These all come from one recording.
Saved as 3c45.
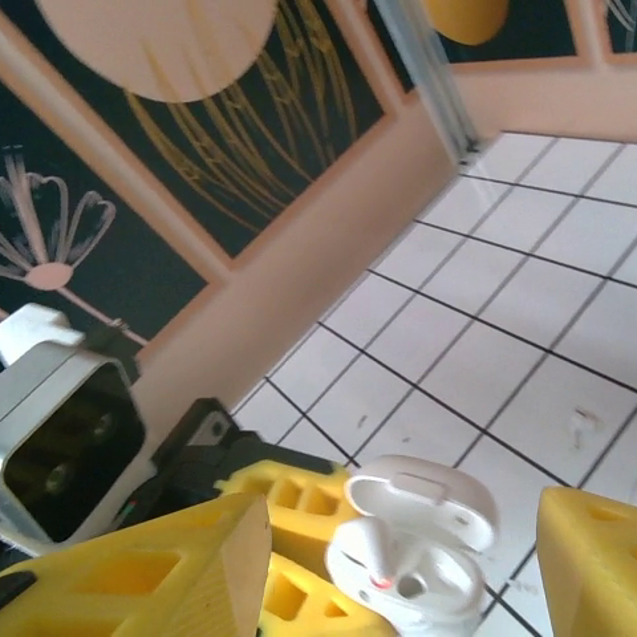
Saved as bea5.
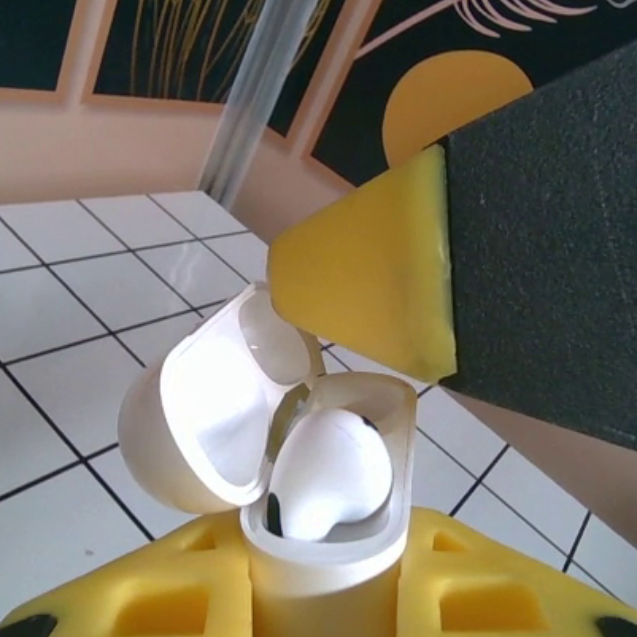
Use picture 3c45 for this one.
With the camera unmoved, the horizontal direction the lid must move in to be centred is left.
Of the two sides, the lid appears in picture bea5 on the left.
